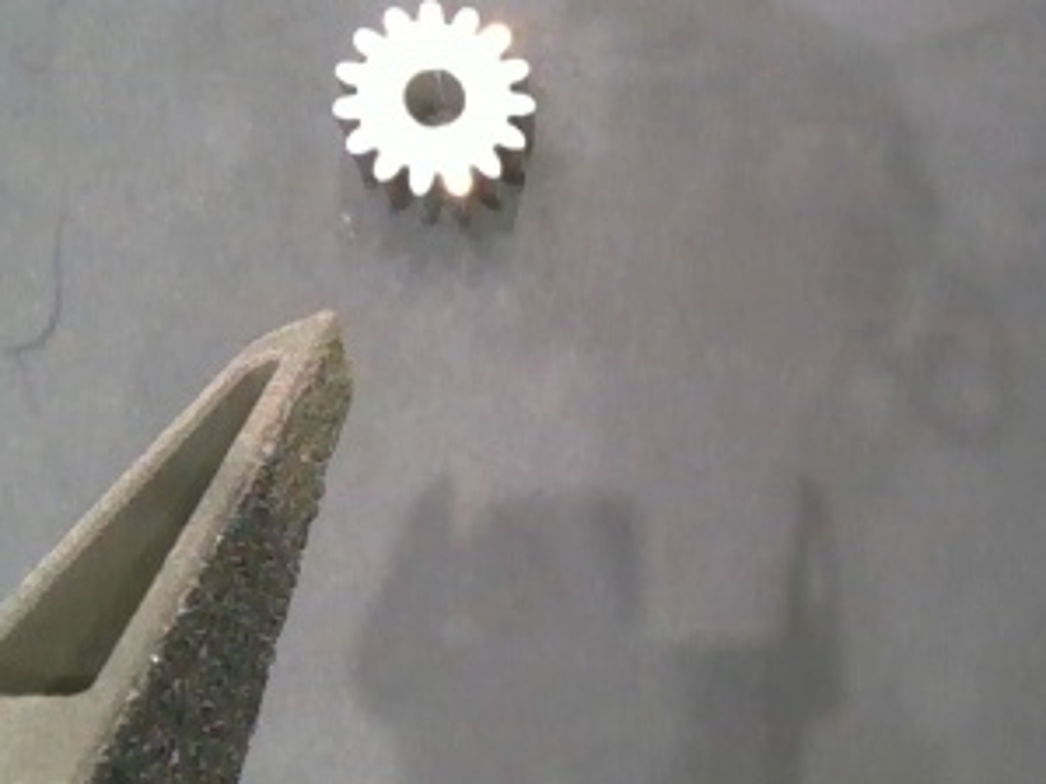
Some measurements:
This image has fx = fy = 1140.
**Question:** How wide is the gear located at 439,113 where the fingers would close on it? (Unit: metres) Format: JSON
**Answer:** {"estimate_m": 0.047}

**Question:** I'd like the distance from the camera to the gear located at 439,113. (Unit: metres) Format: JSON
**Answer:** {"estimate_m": 0.306}

